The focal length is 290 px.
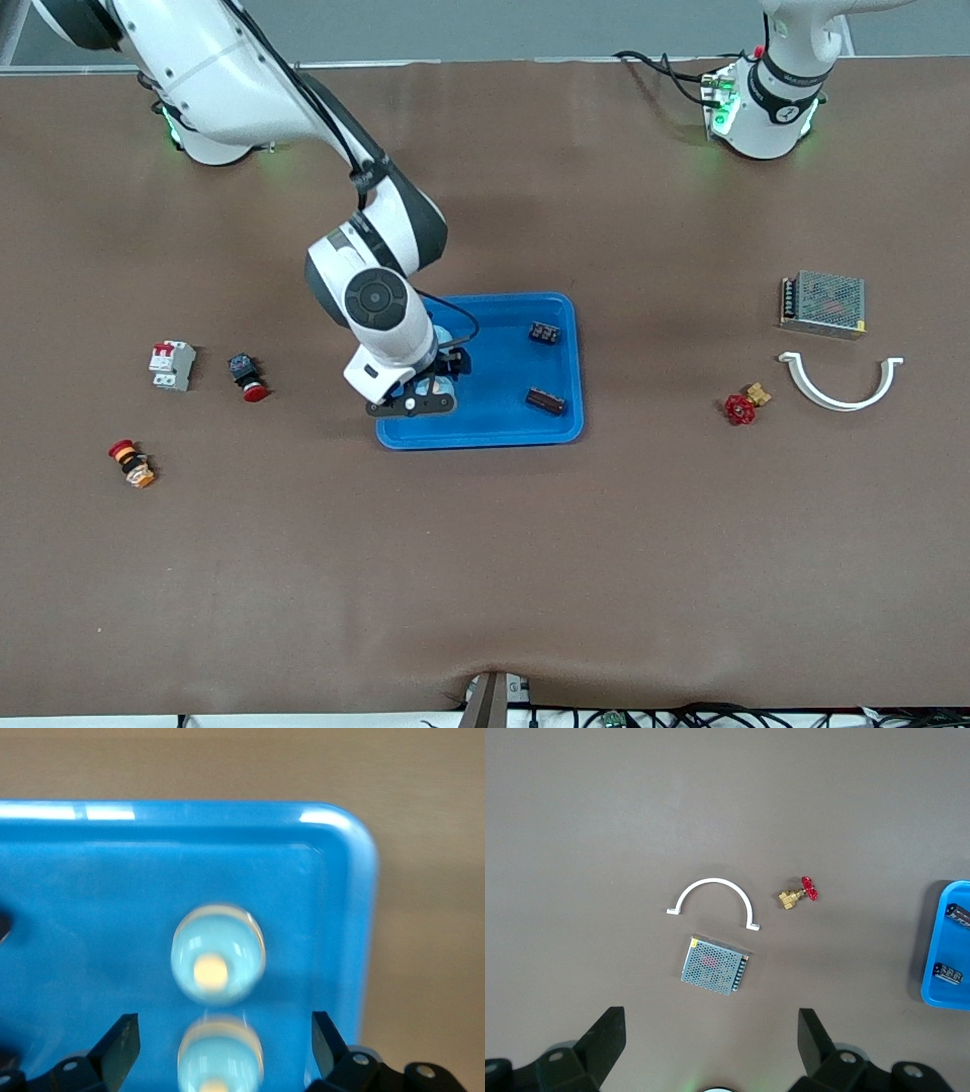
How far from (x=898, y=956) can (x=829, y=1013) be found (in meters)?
0.193

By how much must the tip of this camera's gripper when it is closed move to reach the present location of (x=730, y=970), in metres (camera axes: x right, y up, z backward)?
(0.012, -0.059, -0.460)

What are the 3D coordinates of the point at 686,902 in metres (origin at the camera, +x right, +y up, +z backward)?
(-0.093, 0.023, -0.639)

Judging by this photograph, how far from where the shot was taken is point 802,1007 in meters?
0.658

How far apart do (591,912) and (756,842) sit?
39.9 centimetres

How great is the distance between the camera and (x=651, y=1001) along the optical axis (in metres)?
0.685

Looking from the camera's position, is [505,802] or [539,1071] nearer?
[539,1071]

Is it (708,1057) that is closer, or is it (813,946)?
(813,946)

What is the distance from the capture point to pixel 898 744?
1.824ft

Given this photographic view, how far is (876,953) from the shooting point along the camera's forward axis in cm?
62.5

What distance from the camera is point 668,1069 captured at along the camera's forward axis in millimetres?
710

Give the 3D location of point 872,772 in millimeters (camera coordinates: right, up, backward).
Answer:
(278, 274, -567)

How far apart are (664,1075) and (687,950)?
0.325 m

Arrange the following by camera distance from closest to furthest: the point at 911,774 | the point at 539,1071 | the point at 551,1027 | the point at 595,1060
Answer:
1. the point at 539,1071
2. the point at 595,1060
3. the point at 911,774
4. the point at 551,1027

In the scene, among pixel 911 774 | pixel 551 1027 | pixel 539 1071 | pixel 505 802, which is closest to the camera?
pixel 539 1071

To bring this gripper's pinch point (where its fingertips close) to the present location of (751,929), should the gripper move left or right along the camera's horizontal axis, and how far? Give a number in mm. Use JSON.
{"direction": "right", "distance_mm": 57}

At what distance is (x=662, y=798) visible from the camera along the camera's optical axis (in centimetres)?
60.6

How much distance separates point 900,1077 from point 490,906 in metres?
0.846

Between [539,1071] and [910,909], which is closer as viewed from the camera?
[539,1071]

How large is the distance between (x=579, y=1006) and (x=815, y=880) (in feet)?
2.040

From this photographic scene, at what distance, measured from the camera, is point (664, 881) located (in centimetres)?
63.5

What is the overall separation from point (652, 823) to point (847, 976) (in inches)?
20.98

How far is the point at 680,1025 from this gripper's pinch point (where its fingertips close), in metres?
0.571

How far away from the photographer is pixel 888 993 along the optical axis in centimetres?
63.8

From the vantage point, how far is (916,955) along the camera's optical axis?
61.9cm

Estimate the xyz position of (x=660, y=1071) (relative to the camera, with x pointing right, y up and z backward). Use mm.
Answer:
(-170, -388, -713)

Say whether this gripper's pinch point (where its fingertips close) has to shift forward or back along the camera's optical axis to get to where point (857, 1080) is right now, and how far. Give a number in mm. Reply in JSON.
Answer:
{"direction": "back", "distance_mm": 71}
